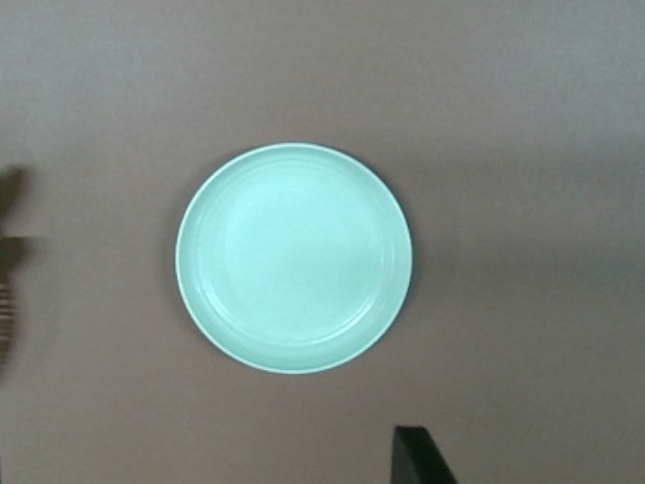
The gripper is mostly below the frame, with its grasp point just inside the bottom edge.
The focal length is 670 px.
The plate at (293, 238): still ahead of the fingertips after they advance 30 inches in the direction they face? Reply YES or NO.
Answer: NO
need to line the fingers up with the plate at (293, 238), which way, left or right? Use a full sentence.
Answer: The lateral correction needed for the plate at (293, 238) is to the right.
